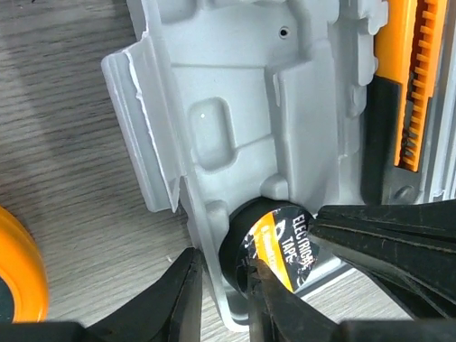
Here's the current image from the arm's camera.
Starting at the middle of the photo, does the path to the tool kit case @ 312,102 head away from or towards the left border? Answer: Away from
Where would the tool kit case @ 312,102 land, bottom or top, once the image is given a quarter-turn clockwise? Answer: Bottom
